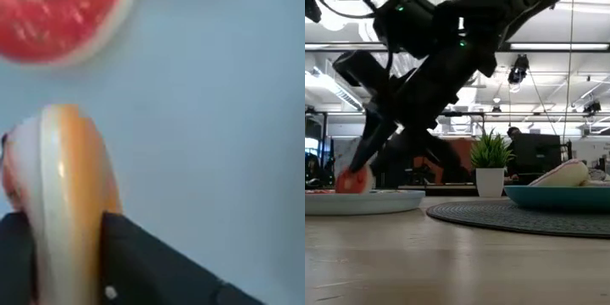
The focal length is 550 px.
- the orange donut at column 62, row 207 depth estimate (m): 0.099
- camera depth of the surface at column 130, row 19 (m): 0.147
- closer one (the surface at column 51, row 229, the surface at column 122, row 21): surface at column 51, row 229
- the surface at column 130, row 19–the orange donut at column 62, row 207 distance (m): 0.066
